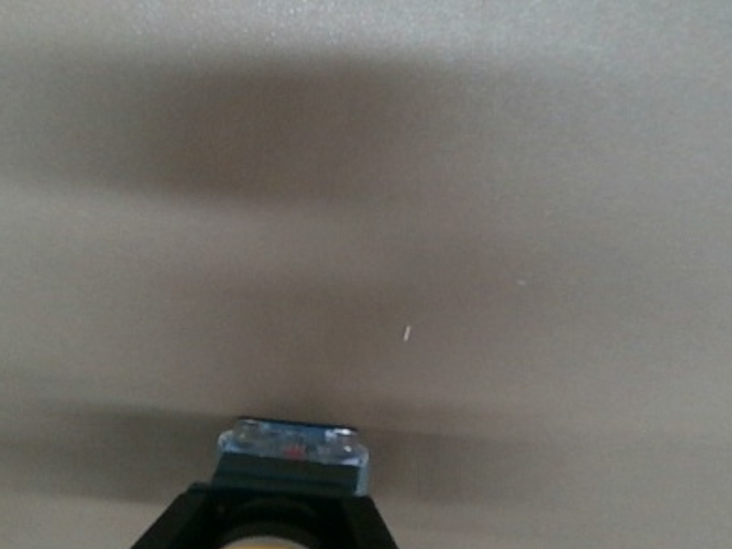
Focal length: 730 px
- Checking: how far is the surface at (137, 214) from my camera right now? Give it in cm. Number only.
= 16.9
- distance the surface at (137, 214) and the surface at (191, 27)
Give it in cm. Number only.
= 4.5
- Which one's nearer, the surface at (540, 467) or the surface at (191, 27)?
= surface at (191, 27)
